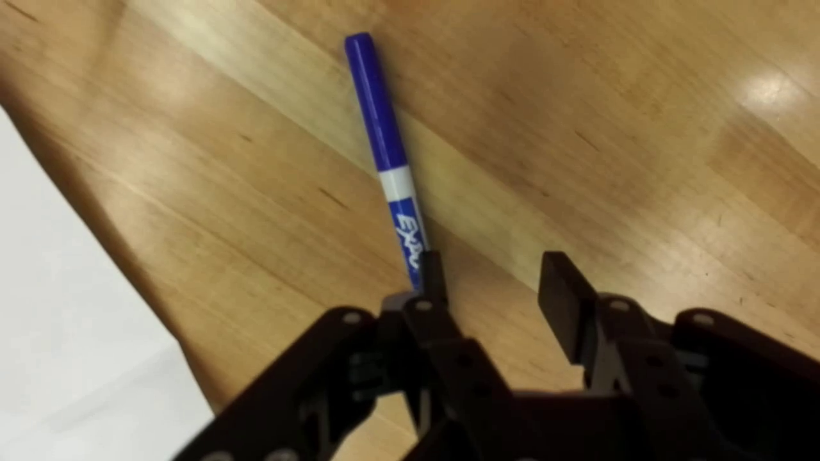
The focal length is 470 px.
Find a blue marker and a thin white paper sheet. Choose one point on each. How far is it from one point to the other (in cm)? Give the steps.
Blue marker: at (366, 69), depth: about 15.9 cm
Thin white paper sheet: at (104, 402), depth: about 17.3 cm
Gap in the image plane: about 15.3 cm
Depth gap = 17.3 - 15.9 = 1.4 cm
Total distance = sqrt(gap in the image plane^2 + depth gap^2) = sqrt(15.3^2 + 1.4^2) = 15.4 cm
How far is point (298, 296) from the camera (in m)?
0.178
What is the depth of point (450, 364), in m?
0.093
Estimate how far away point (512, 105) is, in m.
0.175
